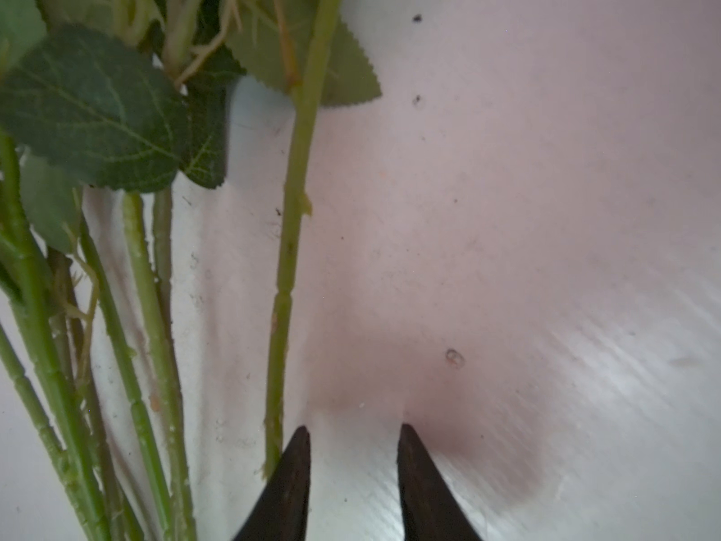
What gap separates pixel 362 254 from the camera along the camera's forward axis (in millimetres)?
98

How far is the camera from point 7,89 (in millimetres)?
60

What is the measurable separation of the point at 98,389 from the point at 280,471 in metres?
0.120

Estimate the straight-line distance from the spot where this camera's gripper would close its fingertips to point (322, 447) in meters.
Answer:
0.018

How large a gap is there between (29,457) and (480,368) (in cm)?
23.5

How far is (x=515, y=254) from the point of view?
0.282ft

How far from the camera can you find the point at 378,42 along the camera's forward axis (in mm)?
90

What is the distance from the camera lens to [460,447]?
9.5 centimetres

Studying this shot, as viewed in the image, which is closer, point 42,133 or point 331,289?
point 42,133

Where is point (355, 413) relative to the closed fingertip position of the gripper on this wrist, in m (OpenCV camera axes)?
(0.003, -0.005, 0.009)

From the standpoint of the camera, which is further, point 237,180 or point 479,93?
point 237,180

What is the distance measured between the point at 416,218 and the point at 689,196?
0.064 meters

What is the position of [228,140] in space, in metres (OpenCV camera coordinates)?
(-0.048, -0.044, 0.106)

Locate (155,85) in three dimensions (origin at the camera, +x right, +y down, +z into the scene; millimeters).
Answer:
(-51, -43, 72)

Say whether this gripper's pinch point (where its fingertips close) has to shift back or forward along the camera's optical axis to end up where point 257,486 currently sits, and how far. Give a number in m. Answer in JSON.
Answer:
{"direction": "forward", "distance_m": 0.022}

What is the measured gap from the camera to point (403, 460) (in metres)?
0.082

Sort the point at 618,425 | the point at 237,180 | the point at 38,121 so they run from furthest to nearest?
the point at 237,180 → the point at 618,425 → the point at 38,121

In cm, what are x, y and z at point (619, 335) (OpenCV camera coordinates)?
(6.7, 1.6, 8.1)

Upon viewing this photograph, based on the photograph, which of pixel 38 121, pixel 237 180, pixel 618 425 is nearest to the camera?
pixel 38 121

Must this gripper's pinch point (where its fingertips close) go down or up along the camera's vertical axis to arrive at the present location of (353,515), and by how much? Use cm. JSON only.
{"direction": "down", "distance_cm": 3.1}

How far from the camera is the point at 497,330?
89 mm

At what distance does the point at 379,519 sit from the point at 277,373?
5.8cm

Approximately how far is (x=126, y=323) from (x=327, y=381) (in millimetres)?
94

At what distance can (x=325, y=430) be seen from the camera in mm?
107

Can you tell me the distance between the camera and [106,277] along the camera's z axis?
127 millimetres

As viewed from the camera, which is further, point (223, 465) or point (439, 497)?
point (223, 465)

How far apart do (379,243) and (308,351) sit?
0.143 ft
